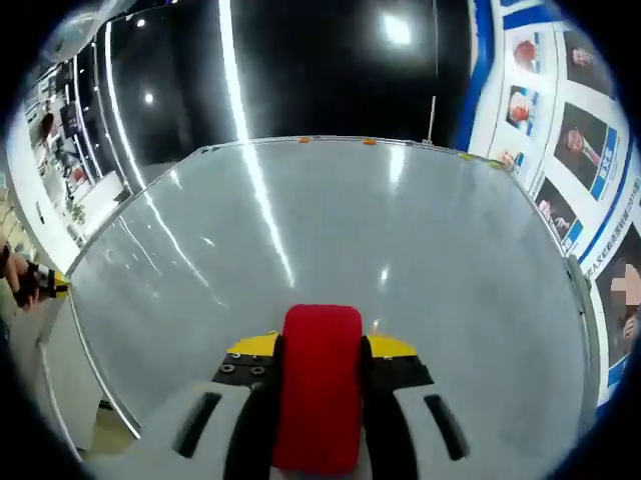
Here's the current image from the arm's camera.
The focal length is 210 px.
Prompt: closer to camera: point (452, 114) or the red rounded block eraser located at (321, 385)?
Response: the red rounded block eraser located at (321, 385)

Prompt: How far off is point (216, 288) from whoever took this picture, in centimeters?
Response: 17.2 cm

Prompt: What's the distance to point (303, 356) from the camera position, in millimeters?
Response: 96 mm

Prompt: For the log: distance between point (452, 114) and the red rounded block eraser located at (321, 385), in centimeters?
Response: 197.7 cm

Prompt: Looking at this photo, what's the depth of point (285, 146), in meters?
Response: 0.431 m

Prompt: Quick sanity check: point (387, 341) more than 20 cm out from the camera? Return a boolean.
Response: false

